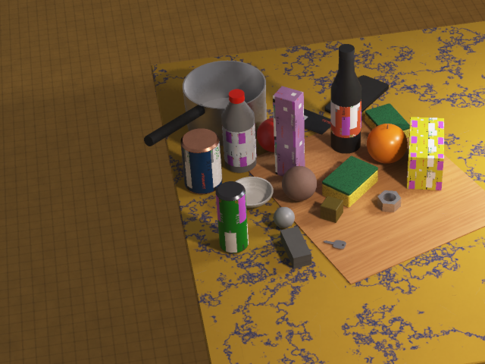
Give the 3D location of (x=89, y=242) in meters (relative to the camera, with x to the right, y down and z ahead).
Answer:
(-0.454, 0.178, 3.647)

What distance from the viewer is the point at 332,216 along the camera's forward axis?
229.1 cm

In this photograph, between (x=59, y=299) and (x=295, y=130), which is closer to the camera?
(x=295, y=130)

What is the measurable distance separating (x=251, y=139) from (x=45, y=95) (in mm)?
1991

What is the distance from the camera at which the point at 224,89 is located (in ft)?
8.556

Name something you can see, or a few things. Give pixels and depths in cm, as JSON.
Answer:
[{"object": "can", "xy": [201, 161], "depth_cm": 232.7}, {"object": "sponge", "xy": [350, 180], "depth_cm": 233.6}]

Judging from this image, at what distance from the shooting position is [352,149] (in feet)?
8.047

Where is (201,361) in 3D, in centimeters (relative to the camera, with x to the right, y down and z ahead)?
(-10.7, 47.5, 326.3)

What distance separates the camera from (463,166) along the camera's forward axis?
2413 millimetres

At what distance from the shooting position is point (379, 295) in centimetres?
215.1

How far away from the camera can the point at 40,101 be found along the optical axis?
4.213 m

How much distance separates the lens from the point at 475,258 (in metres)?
2.210

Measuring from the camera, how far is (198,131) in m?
2.358

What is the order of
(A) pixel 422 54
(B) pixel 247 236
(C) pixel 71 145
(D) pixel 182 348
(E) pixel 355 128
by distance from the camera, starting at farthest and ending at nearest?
(C) pixel 71 145
(D) pixel 182 348
(A) pixel 422 54
(E) pixel 355 128
(B) pixel 247 236

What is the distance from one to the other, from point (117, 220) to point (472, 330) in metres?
1.814

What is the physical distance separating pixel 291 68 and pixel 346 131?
0.331m

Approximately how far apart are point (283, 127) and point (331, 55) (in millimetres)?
454

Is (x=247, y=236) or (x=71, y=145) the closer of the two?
(x=247, y=236)
